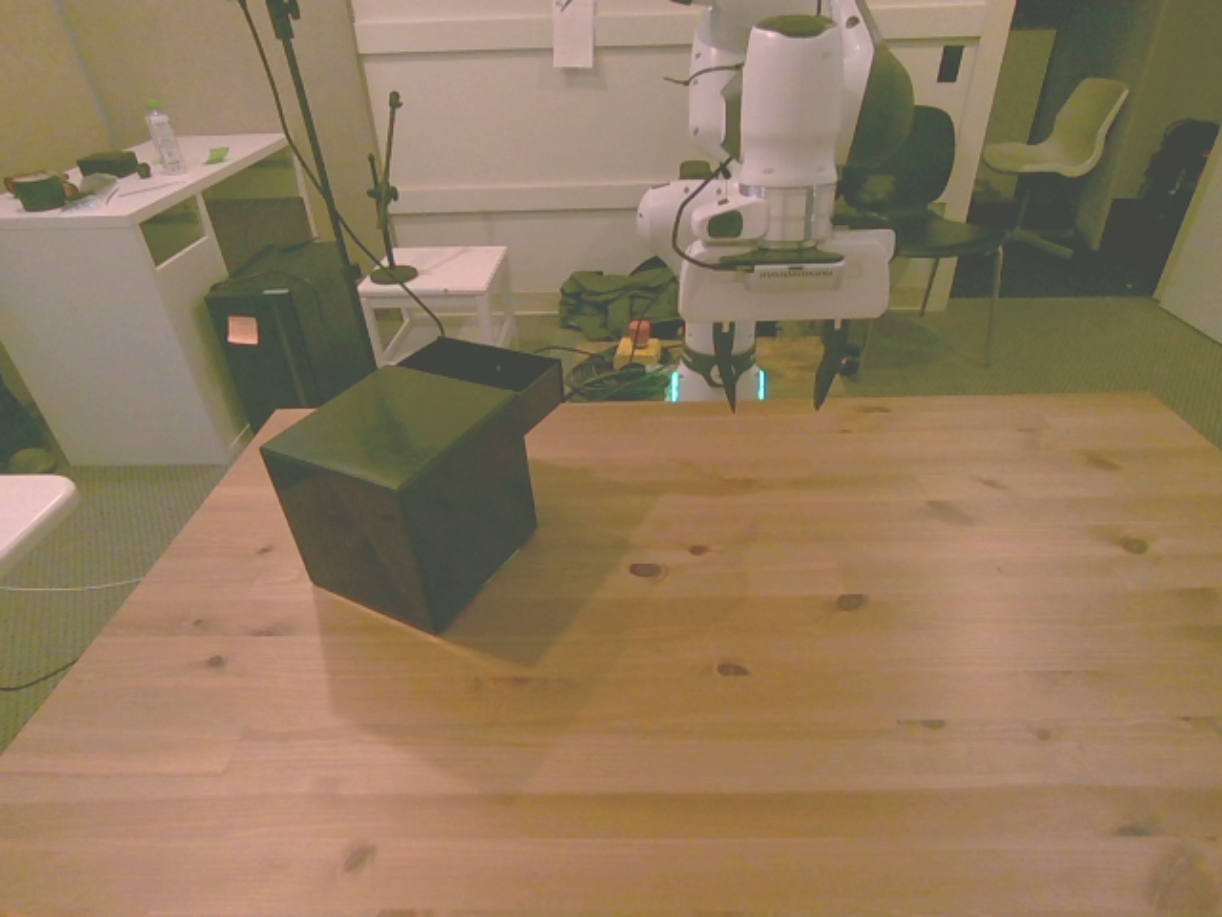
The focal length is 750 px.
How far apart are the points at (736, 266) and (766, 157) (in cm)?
9.8
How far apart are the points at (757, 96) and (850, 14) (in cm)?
21.9
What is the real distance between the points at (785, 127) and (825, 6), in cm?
25.0
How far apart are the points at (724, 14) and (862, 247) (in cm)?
35.3
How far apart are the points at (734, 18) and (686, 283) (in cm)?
35.4
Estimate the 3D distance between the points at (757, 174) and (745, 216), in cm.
3.5
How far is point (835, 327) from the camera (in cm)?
71.7
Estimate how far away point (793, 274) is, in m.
0.693
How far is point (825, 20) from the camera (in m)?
0.604
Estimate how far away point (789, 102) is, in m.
0.605
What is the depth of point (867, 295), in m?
0.694
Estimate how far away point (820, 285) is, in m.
0.693
